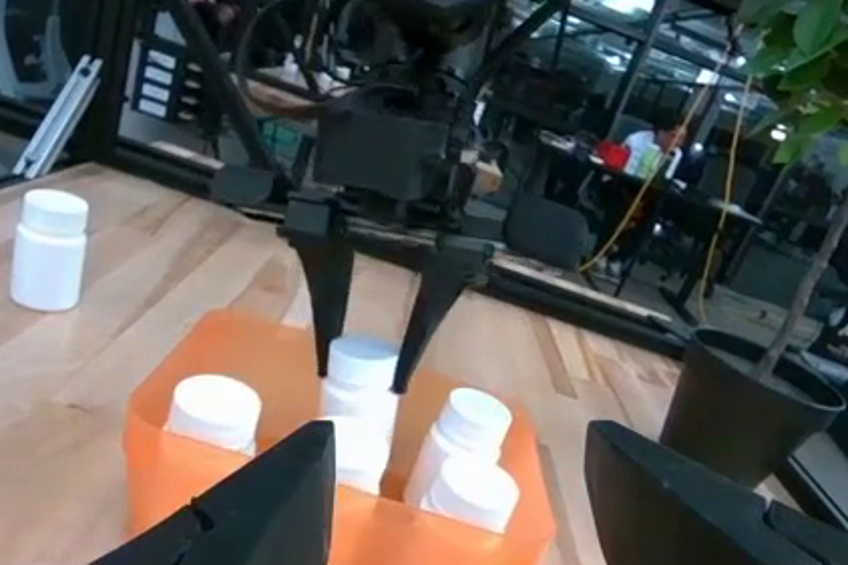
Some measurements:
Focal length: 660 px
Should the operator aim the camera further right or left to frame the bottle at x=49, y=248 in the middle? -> left
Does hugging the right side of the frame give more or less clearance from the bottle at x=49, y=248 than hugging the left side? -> more
